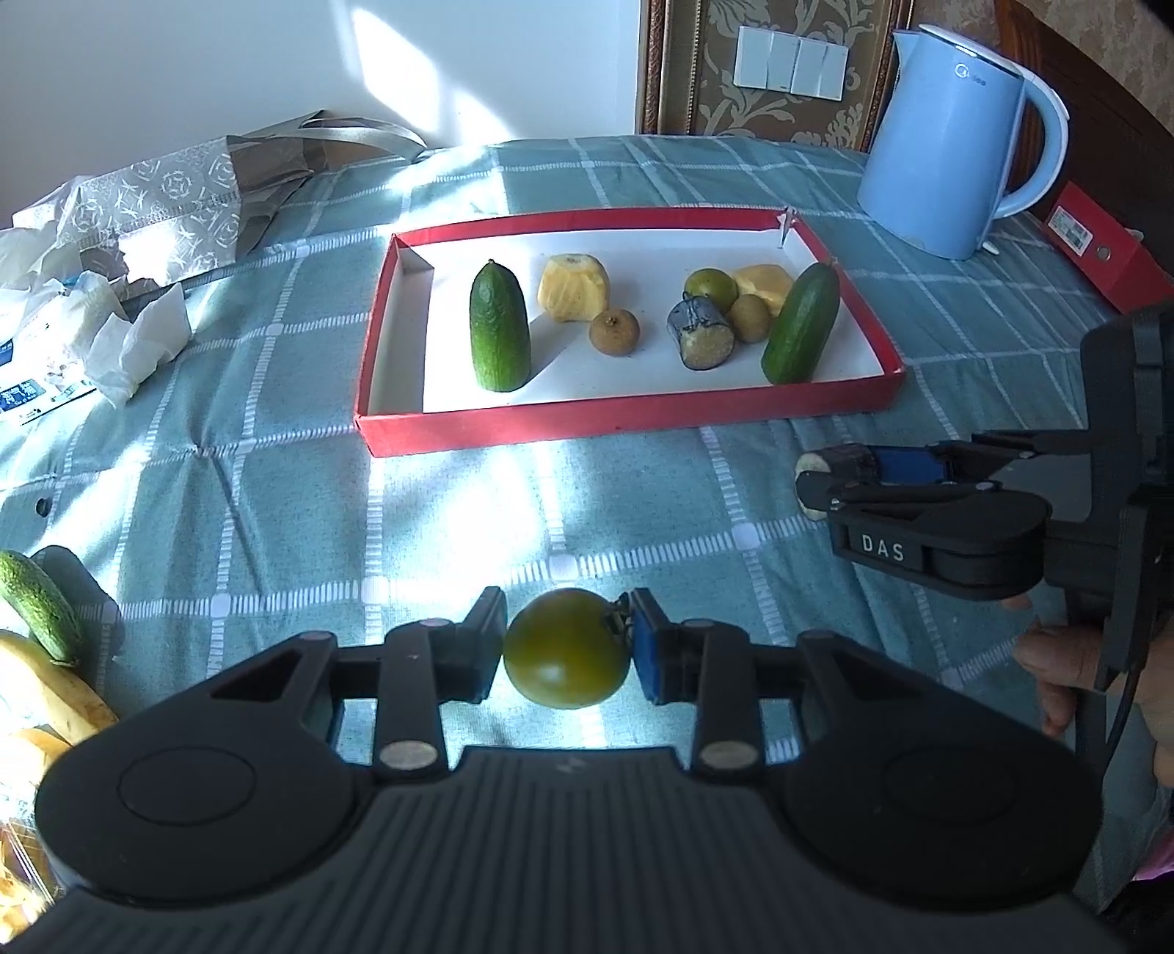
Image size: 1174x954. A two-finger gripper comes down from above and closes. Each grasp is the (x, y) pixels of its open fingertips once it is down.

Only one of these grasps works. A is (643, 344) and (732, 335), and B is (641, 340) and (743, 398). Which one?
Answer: A

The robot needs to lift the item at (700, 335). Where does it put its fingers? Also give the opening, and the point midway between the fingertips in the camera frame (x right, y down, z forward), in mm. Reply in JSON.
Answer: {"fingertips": [[647, 335], [745, 360]], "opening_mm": 62, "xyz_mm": [77, -73, 322]}

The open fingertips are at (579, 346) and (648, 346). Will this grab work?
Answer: Yes

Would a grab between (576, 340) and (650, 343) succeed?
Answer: Yes

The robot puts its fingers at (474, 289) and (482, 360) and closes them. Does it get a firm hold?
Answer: Yes

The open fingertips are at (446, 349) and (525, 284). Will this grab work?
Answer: Yes

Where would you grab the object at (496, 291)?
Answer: [[449, 321], [549, 311]]

